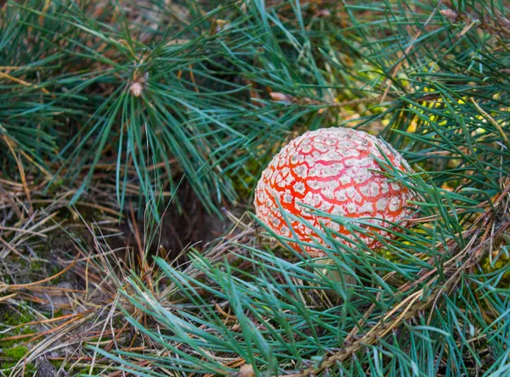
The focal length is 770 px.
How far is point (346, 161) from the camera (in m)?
0.323
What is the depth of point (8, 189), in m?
0.411
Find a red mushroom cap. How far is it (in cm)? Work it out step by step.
Pixel: (331, 184)
Opposite edges: (256, 191), (409, 169)
Size in the image = sqrt((409 - 256)**2 + (191 - 169)**2) = 155 px
Actual size ~ 6.5 cm
Depth = focal length * actual size / size in the image = 770 * 6.5 / 155 = 32.3 cm
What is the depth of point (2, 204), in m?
0.403
